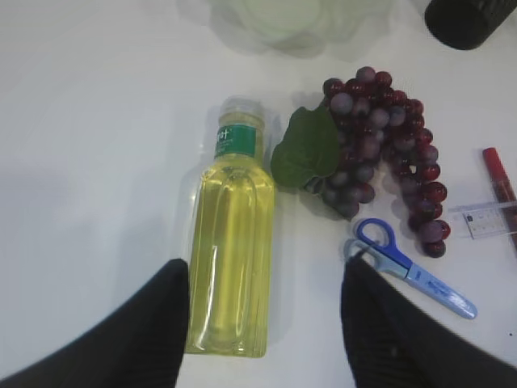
In the camera view, which horizontal direction from the gripper is the bottle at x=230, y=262 in?
Answer: left
To end up at the blue scissors, should the bottle be nudged left or right?
Answer: right
Moving forward 80 millimetres, would the gripper's fingertips go farther than the blue scissors?
Answer: Nope.
